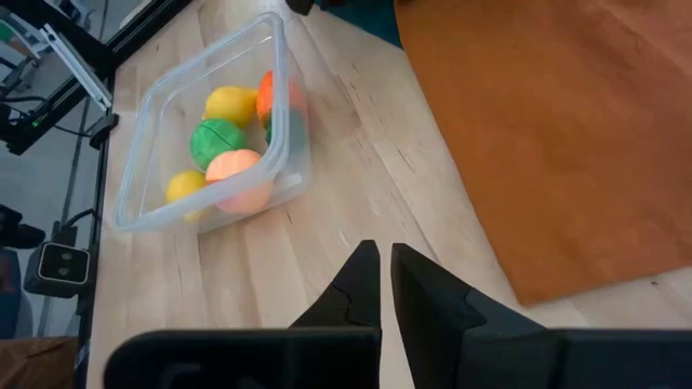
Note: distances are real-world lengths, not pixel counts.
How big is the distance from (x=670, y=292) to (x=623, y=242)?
0.03m

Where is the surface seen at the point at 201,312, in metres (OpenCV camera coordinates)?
(-0.116, 0.094, 0.287)

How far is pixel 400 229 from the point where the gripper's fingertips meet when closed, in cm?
12.7

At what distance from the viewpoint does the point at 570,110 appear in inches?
8.11

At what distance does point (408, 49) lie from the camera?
0.961 feet

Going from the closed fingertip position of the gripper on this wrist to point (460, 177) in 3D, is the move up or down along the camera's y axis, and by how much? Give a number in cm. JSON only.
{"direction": "up", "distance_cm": 3.2}

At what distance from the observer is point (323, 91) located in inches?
12.90

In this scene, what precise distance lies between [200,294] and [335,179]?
151mm

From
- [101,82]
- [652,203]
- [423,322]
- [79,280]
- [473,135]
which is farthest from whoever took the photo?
[101,82]

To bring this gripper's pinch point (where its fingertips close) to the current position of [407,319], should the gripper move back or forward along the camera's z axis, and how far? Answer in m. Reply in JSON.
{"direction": "back", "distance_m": 0.025}

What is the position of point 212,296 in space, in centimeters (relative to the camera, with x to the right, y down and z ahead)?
(-10.7, 8.1, 28.8)

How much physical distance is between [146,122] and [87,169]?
0.31 meters

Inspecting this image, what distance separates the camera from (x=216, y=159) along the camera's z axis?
28.1cm

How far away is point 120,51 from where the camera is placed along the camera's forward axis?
2.015 ft

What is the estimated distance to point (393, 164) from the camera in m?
0.26

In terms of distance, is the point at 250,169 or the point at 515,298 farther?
the point at 250,169

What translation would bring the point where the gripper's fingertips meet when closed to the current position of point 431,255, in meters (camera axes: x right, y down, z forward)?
(0.045, 0.017, 0.107)

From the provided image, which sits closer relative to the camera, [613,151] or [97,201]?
[613,151]

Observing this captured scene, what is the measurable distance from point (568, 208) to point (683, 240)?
4.7cm

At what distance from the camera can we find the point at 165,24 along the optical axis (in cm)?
60.3

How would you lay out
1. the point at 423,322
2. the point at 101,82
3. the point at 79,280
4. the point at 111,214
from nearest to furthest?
the point at 423,322 → the point at 79,280 → the point at 111,214 → the point at 101,82

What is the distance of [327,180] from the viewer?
0.922ft

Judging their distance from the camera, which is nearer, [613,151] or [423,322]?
[423,322]

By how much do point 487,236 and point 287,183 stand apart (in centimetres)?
15.8

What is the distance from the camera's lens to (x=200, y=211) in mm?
281

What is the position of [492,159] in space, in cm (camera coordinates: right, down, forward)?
(9.4, -2.4, 21.9)

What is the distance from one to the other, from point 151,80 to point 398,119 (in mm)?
441
